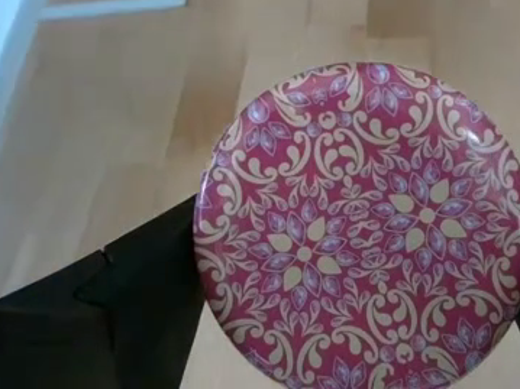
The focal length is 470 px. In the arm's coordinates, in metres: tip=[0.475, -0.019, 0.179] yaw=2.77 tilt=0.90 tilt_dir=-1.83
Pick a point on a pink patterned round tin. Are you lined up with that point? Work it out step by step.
Pink patterned round tin: at (365, 223)
Spot straight below the gripper: (351, 215)
Gap right in the picture ≈ 0.004 m
Gap up in the picture ≈ -0.010 m
Picture right, in the arm's axes = (cos(yaw), sin(yaw)) = (cos(2.77), sin(2.77)) = (-0.932, 0.363)
Picture up, in the arm's axes = (-sin(yaw), cos(yaw)) = (-0.363, -0.932)
Move = gap right × picture right + gap up × picture up = 0.004 × (-0.932, 0.363) + (-0.010) × (-0.363, -0.932) = (0.000, 0.011) m
Goal = tip + move = (0.475, -0.019) + (0.000, 0.011) = (0.475, -0.008) m
Length of the move = √(0.000² + 0.011²) = 0.011 m
Lined up (within 0.02 m)? 0.011 < 0.02, so yes
